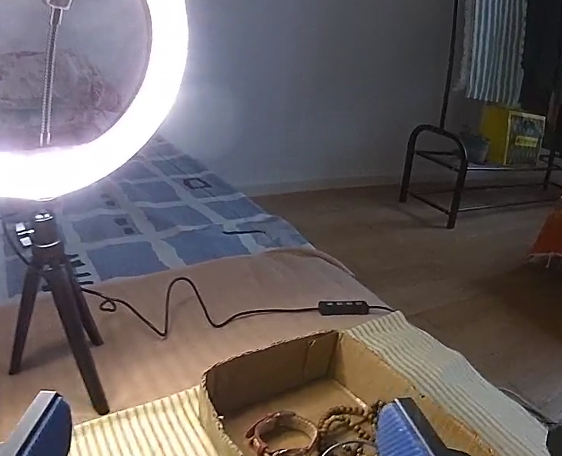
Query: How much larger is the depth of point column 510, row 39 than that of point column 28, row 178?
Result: Roughly 63 inches.
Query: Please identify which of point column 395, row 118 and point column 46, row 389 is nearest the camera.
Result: That's point column 46, row 389.
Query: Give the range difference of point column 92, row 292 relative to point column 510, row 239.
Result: Just about -51 inches.
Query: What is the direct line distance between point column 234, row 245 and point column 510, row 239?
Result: Straight line: 61 inches.
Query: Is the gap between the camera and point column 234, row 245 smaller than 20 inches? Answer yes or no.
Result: No
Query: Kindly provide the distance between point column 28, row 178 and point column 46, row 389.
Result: 9 inches
